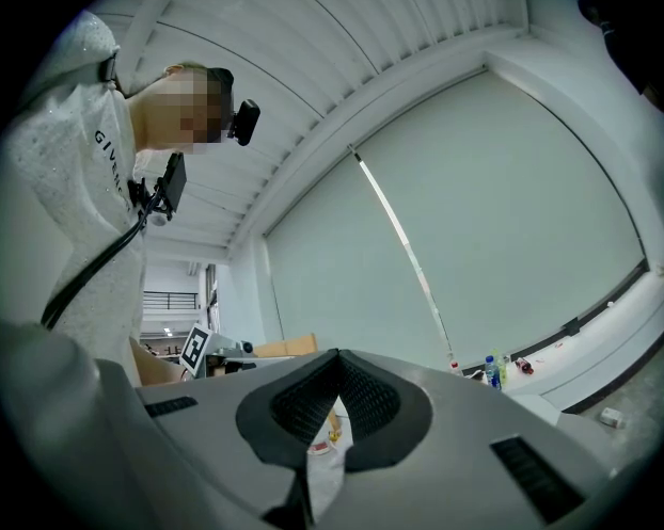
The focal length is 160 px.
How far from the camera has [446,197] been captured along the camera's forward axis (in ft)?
3.084

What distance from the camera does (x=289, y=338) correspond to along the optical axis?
1.824m

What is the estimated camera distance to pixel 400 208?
3.791ft

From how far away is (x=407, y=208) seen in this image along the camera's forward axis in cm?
112.3

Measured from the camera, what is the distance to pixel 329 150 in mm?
1591

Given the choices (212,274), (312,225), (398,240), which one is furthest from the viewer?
(212,274)

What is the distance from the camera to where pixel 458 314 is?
0.822m

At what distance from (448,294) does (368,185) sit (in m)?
1.124

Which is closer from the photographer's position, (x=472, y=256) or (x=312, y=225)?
(x=472, y=256)

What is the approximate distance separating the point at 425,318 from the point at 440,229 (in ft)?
2.001

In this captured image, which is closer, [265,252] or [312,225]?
[312,225]

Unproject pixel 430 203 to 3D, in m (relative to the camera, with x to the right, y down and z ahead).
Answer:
(0.707, -0.452, 1.012)

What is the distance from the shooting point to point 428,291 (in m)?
0.962

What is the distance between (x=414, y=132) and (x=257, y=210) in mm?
2113

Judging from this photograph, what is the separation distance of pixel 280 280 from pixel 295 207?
0.993 metres

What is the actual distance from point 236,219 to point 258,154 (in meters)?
1.222

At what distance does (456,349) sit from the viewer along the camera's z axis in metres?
0.789

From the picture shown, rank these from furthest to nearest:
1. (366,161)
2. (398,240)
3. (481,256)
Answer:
(366,161)
(398,240)
(481,256)

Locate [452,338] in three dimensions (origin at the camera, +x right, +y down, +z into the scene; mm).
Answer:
(764, 466, 821)

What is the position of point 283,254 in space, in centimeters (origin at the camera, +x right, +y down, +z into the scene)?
(-64.1, -14.2, 208.4)

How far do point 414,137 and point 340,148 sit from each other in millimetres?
802

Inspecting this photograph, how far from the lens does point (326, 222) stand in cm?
165.0

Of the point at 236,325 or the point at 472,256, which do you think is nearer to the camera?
the point at 472,256
